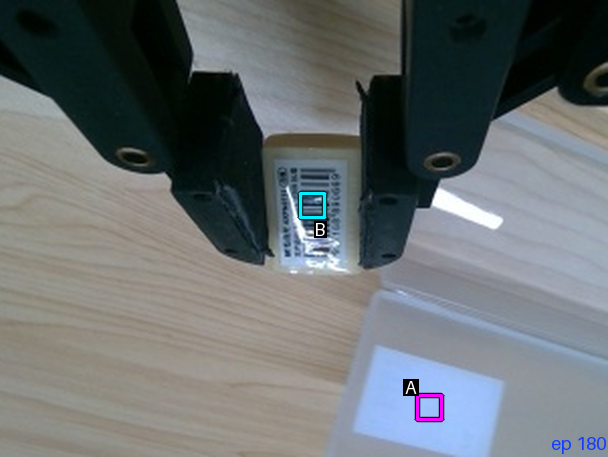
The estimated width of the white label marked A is 31 mm.
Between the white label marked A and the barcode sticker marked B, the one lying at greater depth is the white label.
